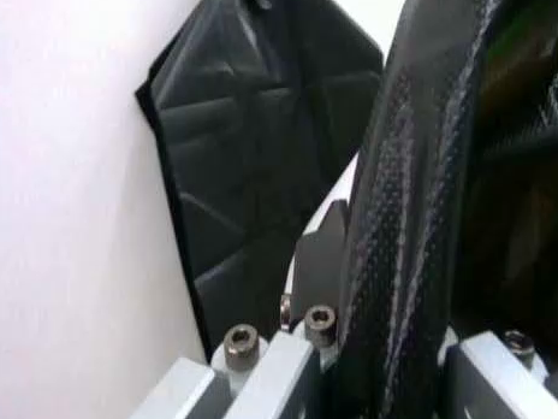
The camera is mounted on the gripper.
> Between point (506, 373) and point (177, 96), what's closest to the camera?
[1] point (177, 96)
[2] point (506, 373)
2
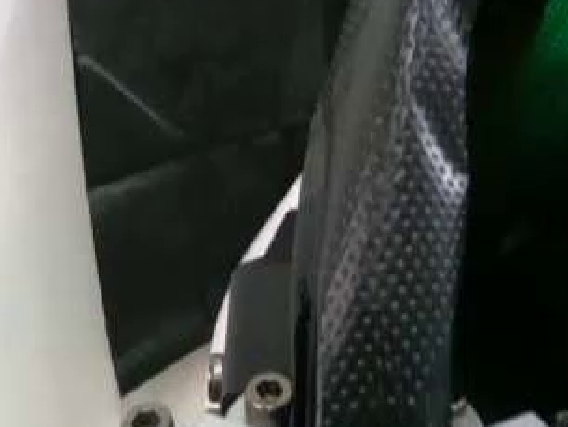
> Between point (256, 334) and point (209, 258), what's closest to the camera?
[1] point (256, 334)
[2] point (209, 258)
1
